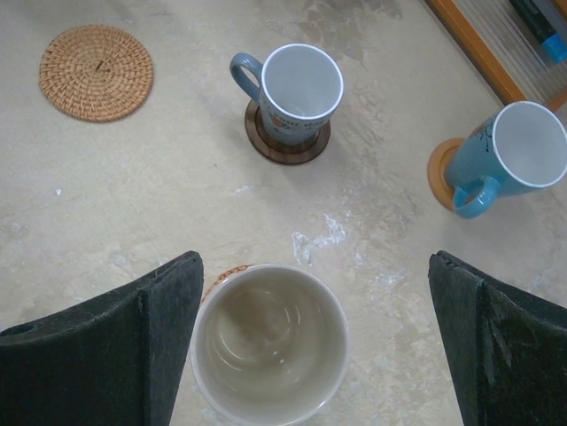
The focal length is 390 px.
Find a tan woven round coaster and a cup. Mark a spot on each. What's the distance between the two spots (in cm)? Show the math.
Tan woven round coaster: at (97, 67), depth ≈ 36.3 cm
Cup: at (298, 93), depth ≈ 33.2 cm
Offset in the image plane ≈ 19.6 cm
Depth offset = 36.3 − 33.2 = 3.1 cm
Total distance = √(offset in the image plane² + depth offset²) = √(19.6² + 3.1²) = 19.8 cm
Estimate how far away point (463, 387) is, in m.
0.116
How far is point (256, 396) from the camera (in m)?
0.252
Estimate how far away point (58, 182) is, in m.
0.341
